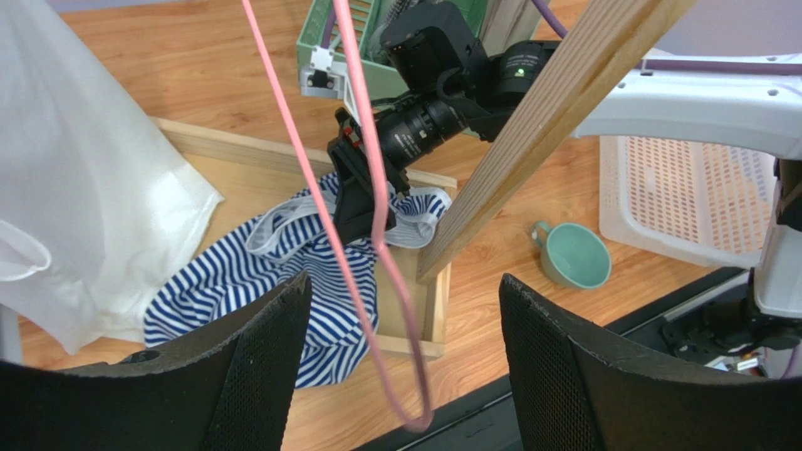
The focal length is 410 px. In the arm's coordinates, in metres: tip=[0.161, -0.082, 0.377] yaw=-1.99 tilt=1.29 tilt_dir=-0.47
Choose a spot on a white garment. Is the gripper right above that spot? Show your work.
White garment: pixel (107, 201)
Where the gripper would land: (352, 364)
Gap right in the picture: about -0.281 m
Gap up in the picture: about 0.162 m
Picture right, in the arm's axes = (cos(yaw), sin(yaw)) = (cos(-1.99), sin(-1.99)) = (-0.407, -0.913)
Picture up, in the arm's axes = (-sin(yaw), cos(yaw)) = (0.913, -0.407)
Move = gap right * picture right + gap up * picture up = -0.281 * (-0.407, -0.913) + 0.162 * (0.913, -0.407) = (0.262, 0.191) m
Target = tip + move = (0.161, -0.082) + (0.262, 0.191) = (0.423, 0.109) m
Length of the move = sqrt(0.262^2 + 0.191^2) = 0.324 m
Lined up (within 0.02 m)? 0.324 >= 0.02, so no
